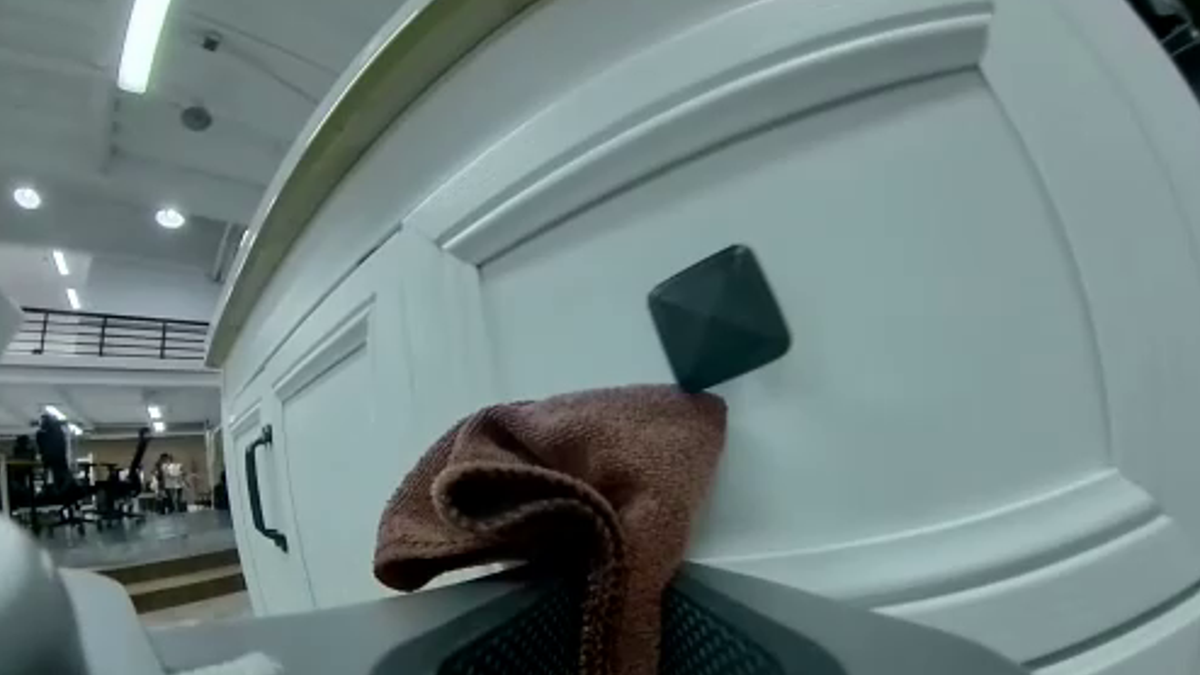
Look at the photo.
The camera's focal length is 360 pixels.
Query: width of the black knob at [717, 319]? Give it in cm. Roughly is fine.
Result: Looks like 3cm.
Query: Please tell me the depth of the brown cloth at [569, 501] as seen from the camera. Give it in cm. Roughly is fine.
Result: 8cm.
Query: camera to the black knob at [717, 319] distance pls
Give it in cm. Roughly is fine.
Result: 9cm or so.
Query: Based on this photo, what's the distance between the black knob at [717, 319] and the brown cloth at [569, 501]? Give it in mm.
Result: My estimate is 57mm.
